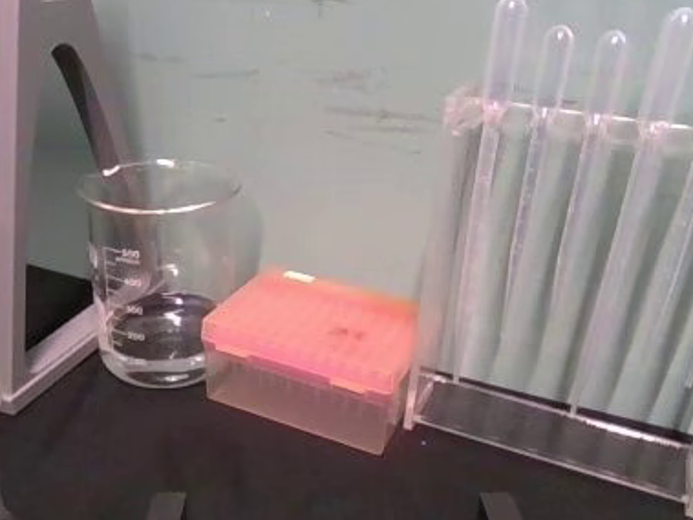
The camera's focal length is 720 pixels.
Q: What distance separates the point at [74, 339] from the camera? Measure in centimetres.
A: ~44.3 cm
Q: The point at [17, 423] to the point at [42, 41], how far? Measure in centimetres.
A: ~20.7 cm
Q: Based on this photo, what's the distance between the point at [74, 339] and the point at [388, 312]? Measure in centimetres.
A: ~19.8 cm
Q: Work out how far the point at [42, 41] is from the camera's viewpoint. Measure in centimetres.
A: ~36.4 cm
